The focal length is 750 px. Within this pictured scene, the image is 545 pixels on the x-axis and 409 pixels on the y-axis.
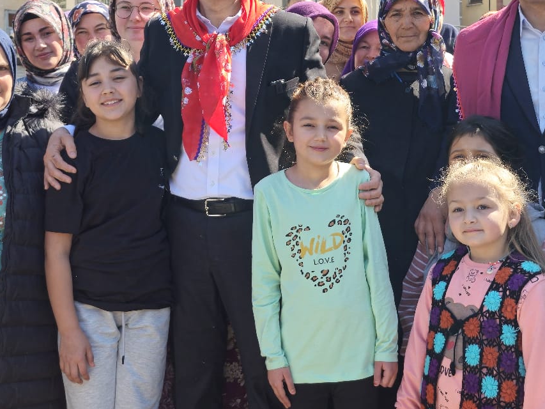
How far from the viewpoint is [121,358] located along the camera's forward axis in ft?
10.2

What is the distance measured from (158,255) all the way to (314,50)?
3.59 ft

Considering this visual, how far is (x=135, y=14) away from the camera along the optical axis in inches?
159

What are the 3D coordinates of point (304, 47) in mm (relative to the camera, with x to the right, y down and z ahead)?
(139, -685, 3221)

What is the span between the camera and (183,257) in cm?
311

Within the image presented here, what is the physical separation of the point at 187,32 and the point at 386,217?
3.77 feet

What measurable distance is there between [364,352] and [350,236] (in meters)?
0.41

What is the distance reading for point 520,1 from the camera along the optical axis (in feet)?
10.2

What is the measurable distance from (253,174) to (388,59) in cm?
78

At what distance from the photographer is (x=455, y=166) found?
8.82 feet

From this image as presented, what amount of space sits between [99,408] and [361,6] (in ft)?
10.7

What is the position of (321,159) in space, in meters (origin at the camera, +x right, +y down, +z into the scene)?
(0.18, -0.17, 2.74)

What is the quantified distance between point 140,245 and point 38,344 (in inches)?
20.8

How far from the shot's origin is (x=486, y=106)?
3129 mm

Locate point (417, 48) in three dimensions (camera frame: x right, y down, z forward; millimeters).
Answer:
(637, -687, 3253)

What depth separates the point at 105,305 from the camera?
3043 millimetres

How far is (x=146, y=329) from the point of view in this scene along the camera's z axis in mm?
3116

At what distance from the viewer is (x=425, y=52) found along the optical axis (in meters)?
3.25
